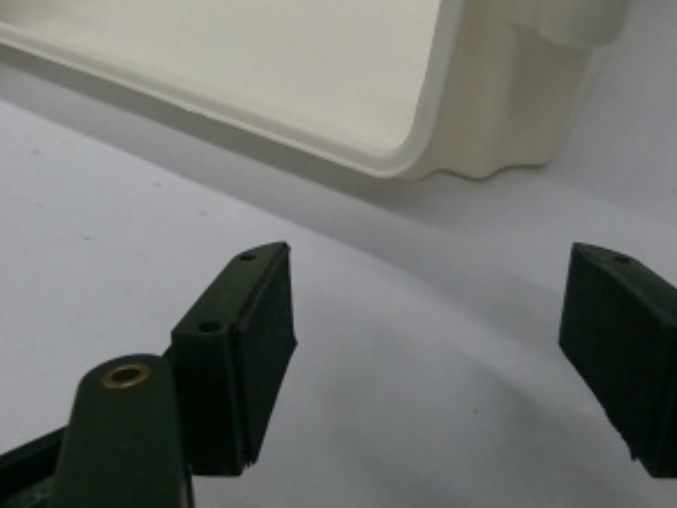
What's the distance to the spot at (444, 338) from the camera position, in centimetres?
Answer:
Roughly 12.5 centimetres.
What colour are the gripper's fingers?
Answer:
The gripper's fingers are black.
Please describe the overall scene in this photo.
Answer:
Two dark gripper fingers extend into view from the left and right, with an open gap between them. Beyond them, part of a pale container with a rounded corner rests on a plain, light surface. Soft shadows fall across the surface, and nothing is held between the fingers.
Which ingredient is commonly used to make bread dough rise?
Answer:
Yeast
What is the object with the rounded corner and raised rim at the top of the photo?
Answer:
It appears to be a shallow plastic tray or bin, only part of which is visible.
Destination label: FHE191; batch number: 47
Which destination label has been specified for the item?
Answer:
FHE191
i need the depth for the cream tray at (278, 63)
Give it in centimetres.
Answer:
Roughly 20.9 centimetres.
